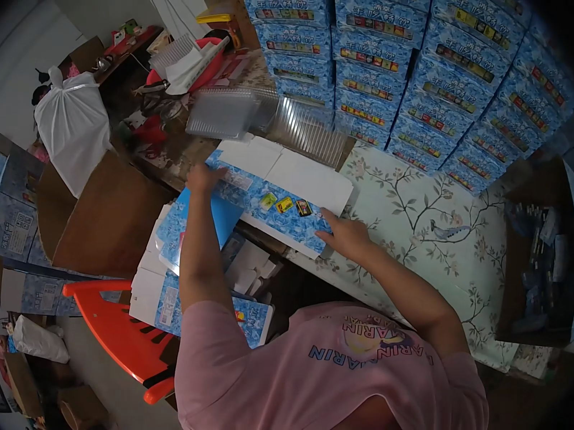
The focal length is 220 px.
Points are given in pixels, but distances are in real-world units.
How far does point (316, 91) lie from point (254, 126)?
22.3 cm

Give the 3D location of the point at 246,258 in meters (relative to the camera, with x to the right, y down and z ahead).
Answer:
(-0.120, 0.129, 0.643)

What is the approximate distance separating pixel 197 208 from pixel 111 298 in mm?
1293

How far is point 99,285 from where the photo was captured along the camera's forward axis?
21.93 inches

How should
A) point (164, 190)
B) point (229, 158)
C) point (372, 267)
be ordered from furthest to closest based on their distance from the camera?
point (164, 190) → point (229, 158) → point (372, 267)

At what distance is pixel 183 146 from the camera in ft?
2.15

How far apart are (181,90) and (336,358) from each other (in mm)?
791

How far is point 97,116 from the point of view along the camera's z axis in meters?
0.40

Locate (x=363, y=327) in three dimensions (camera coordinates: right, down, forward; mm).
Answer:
(119, 167, 287)

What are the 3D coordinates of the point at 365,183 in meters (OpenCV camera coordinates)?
(0.208, -0.085, 0.555)

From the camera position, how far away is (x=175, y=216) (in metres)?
0.53

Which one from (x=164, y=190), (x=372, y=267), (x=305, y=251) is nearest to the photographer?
(x=372, y=267)

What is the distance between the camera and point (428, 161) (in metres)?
0.49

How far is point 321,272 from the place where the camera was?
490mm

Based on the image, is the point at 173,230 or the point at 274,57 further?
the point at 173,230

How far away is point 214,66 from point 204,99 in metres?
0.27

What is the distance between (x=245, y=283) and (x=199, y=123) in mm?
517

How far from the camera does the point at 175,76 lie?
0.59 meters

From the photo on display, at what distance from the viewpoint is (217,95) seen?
591mm

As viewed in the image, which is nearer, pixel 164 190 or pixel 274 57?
pixel 274 57

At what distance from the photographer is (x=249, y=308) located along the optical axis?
1.845 ft

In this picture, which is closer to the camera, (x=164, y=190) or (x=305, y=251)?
(x=305, y=251)

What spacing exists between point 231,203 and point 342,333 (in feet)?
1.25
